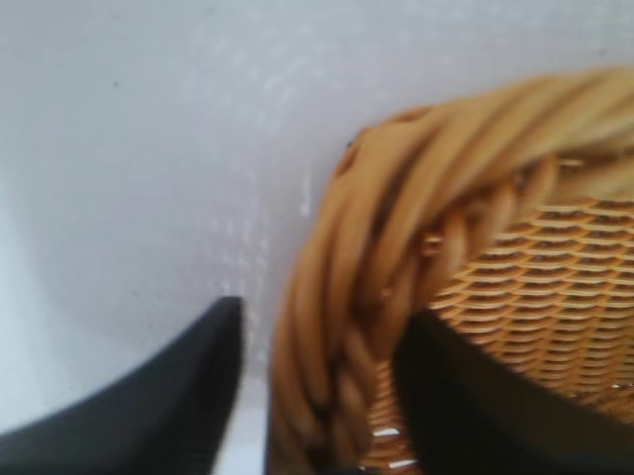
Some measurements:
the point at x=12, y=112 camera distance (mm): 125
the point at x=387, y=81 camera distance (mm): 146
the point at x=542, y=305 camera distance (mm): 178
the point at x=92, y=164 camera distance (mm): 135
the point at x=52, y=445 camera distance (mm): 59
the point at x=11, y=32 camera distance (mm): 117
